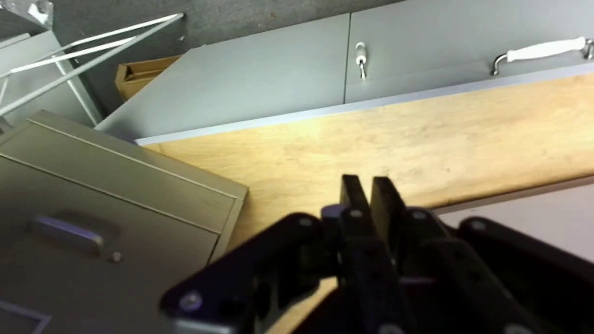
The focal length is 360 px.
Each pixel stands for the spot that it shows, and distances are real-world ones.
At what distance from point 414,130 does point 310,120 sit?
0.532ft

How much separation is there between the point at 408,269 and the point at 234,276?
6.6 cm

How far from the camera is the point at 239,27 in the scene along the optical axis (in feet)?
4.50

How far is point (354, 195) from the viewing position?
149 millimetres

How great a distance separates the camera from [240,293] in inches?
3.40

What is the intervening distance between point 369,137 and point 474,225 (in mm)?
449

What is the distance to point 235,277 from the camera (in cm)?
9.1

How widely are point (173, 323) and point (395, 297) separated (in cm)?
4.8

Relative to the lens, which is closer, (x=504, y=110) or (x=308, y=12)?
(x=504, y=110)

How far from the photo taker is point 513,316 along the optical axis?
7.2 centimetres

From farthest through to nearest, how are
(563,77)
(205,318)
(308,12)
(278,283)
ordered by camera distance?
(308,12)
(563,77)
(278,283)
(205,318)

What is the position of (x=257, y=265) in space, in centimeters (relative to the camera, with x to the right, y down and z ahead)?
(-1.1, 2.7, 9.6)

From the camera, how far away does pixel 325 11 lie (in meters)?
1.31

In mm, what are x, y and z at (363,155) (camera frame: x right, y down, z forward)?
(109, -19, 583)

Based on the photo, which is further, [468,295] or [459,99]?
[459,99]

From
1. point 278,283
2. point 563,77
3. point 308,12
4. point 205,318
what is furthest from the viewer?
point 308,12

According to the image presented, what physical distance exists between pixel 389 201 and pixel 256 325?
8.0 cm

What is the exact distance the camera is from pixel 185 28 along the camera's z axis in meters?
1.40

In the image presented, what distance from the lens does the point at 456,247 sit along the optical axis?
102 mm

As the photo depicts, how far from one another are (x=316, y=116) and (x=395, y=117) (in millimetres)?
120

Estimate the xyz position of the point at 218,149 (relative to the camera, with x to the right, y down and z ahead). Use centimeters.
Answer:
(-13.4, -3.0, 60.3)

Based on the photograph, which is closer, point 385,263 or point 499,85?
point 385,263

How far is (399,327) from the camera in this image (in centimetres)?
6.8
